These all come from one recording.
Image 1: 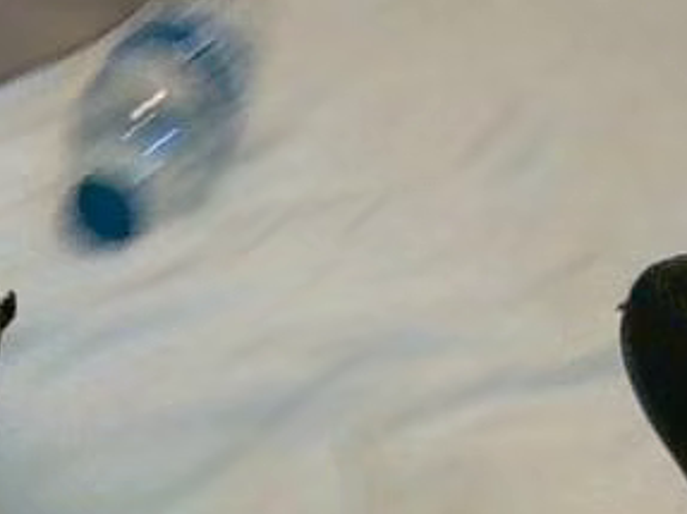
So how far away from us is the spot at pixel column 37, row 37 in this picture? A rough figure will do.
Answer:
The camera is 47 cm from the spot at pixel column 37, row 37.
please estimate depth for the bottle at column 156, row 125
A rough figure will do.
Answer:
Roughly 41 cm from the viewpoint.
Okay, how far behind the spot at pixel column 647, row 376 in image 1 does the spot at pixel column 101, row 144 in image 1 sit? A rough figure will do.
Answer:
It's 31 cm deeper.
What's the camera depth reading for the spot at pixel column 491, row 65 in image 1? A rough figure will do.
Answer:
Roughly 55 cm.
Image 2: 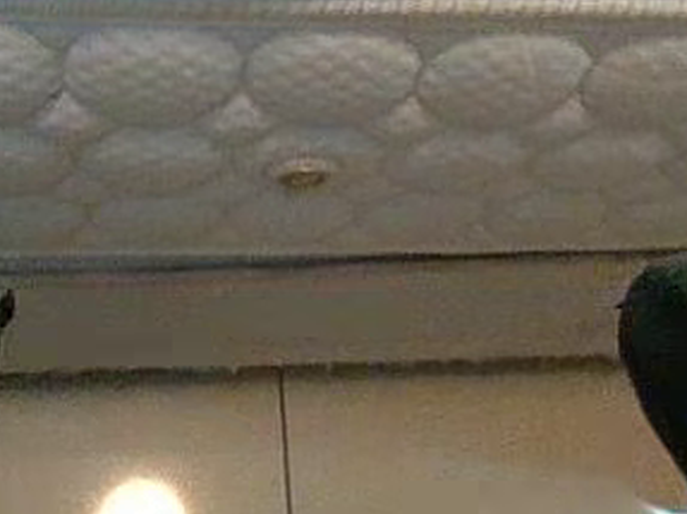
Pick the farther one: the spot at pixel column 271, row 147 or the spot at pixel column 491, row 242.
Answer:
The spot at pixel column 491, row 242 sits farther back.
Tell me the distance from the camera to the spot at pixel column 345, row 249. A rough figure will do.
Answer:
The spot at pixel column 345, row 249 sits about 53 cm away.
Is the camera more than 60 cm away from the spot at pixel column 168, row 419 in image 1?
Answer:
No
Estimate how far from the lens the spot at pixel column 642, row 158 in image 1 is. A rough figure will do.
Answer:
It's about 49 cm away.
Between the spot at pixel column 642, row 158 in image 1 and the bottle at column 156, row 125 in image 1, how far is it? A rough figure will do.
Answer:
That's roughly 24 cm.
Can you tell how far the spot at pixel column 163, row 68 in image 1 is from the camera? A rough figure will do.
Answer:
It's roughly 42 cm from the lens.
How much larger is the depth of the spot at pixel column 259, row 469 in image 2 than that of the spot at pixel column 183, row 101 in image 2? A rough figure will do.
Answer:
Estimated 32 cm.
